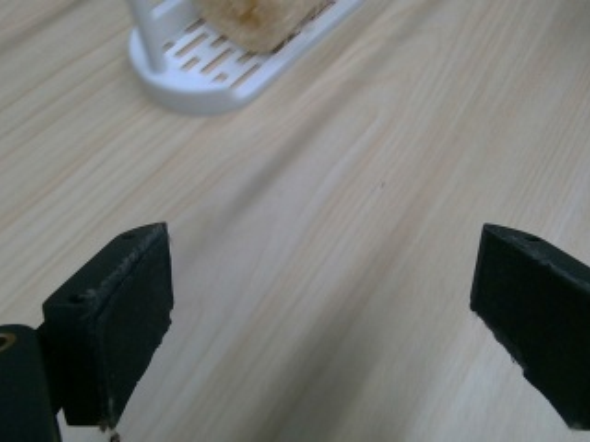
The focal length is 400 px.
How much larger is the depth of the spot at pixel x=465, y=293 than that of the spot at pixel x=93, y=315? Report lengths in millimeters. No need to be exact.

About 86 millimeters.

How far is the spot at pixel x=428, y=100 from where the picture was taken? Report lengths in millimeters. No need to be exact.

About 191 millimeters.

ok so the spot at pixel x=460, y=367 and the spot at pixel x=316, y=185, which one is further away from the camera in this shot

The spot at pixel x=316, y=185.

How far from the camera would you say the spot at pixel x=65, y=133 is? Report lengths in millimeters. No need to be exact.

About 177 millimeters.

How far is the spot at pixel x=249, y=34 from me, looking through this camera? Report lengths in millimeters. No need to be exact.

About 191 millimeters.

Work out how far the spot at pixel x=249, y=34 is from the spot at pixel x=460, y=367. Report lengths in millimeters. No need to be exact.

About 169 millimeters.

